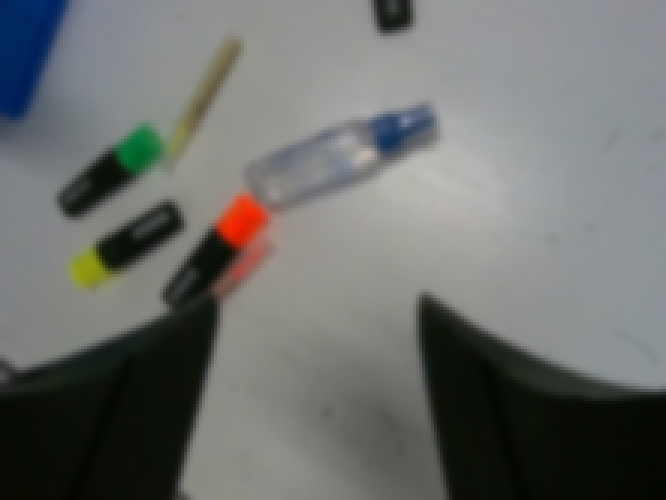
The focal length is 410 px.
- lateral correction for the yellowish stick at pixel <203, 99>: left
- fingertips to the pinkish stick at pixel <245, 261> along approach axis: 10.6 cm
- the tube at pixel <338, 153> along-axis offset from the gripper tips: 13.6 cm
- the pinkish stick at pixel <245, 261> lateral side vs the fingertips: left
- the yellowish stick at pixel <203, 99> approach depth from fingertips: 21.0 cm
